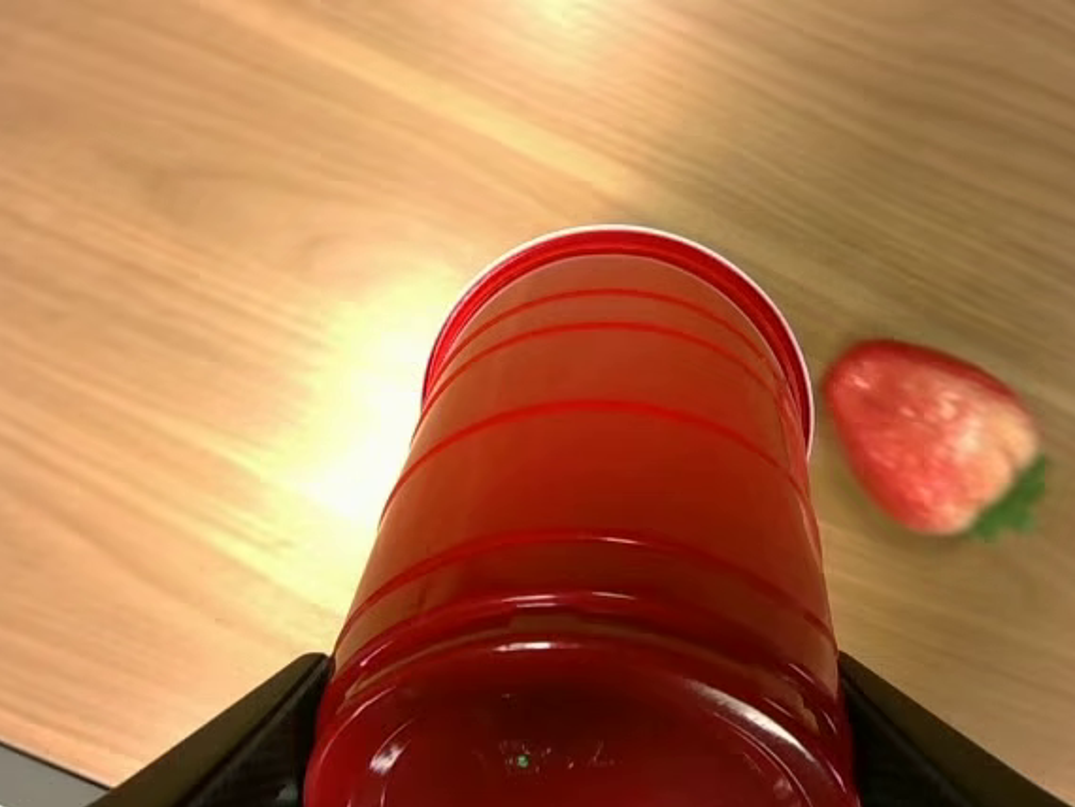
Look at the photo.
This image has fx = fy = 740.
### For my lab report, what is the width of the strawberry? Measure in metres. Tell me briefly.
0.060m, roughly.

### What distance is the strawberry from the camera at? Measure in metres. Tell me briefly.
0.244m, roughly.

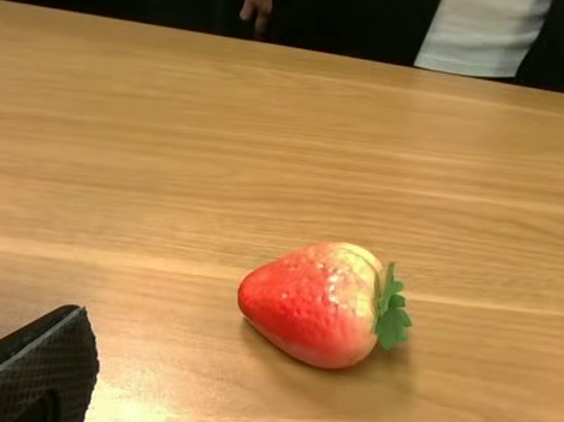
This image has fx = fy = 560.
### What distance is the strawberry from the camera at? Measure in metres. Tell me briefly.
0.247m, roughly.

